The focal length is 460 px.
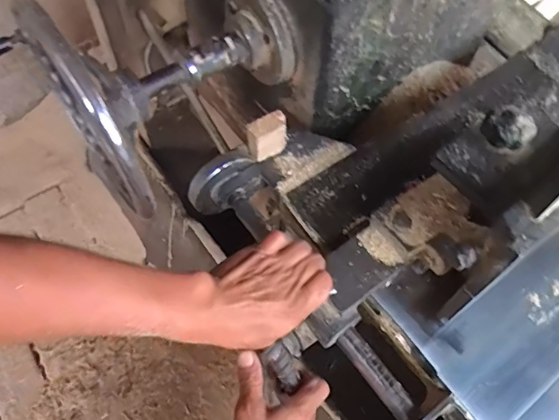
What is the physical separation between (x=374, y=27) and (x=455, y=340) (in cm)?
38.3

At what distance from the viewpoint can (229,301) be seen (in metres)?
0.424

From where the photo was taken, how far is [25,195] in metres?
1.504

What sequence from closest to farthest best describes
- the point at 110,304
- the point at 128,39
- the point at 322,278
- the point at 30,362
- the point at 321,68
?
the point at 110,304 < the point at 322,278 < the point at 321,68 < the point at 128,39 < the point at 30,362

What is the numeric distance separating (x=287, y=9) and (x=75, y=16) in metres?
1.118

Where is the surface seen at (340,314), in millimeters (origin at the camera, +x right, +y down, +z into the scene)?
(65, 112, 497)

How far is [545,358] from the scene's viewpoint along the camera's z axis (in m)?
0.485

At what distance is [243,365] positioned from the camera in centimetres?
47.8

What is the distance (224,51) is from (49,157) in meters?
1.149

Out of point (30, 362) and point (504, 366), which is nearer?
point (504, 366)

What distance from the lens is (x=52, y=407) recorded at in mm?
1133

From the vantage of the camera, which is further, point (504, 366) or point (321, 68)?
point (321, 68)

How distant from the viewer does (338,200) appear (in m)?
0.575

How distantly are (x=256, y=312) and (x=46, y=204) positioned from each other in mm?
1301

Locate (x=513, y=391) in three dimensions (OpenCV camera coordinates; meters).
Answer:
(0.236, 0.183, 0.470)

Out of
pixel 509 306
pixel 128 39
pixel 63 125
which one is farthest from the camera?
pixel 63 125

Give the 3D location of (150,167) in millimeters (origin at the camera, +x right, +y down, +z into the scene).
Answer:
(-333, -110, 1186)

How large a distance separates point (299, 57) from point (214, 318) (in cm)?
36.8

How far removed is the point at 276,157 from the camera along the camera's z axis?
23.89 inches

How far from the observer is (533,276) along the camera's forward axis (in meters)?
0.528

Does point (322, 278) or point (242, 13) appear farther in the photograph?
point (242, 13)

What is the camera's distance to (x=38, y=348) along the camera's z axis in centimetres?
123.3

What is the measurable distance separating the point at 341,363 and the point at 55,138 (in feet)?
3.919
